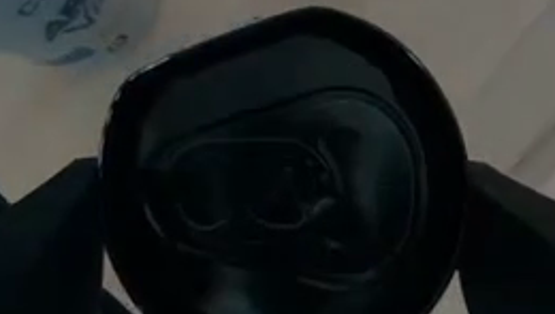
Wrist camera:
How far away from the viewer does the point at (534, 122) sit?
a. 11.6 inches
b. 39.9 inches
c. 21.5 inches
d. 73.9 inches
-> a. 11.6 inches
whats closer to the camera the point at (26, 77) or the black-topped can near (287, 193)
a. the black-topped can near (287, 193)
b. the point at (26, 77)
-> a. the black-topped can near (287, 193)
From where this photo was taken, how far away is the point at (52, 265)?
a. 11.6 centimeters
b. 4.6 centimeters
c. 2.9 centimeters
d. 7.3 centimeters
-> d. 7.3 centimeters
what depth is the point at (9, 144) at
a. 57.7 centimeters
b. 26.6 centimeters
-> b. 26.6 centimeters
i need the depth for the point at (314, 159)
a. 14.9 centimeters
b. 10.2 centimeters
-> b. 10.2 centimeters
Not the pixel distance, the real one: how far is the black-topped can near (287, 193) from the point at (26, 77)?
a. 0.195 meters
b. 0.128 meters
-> a. 0.195 meters
